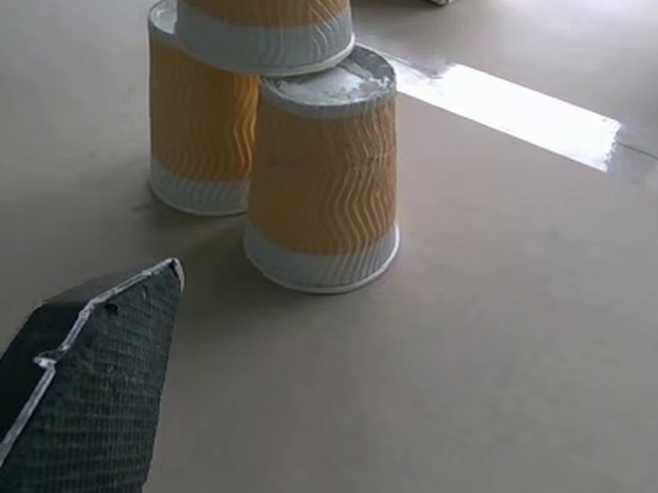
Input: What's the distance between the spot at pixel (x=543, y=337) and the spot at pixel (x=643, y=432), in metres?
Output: 0.050 m
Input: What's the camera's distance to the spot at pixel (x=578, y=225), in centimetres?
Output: 32.6 cm
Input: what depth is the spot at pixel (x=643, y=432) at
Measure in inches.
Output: 9.5 in
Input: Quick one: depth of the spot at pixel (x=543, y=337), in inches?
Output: 10.8 in
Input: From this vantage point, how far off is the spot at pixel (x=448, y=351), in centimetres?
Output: 26.9 cm
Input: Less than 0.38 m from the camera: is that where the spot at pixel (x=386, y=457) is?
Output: yes
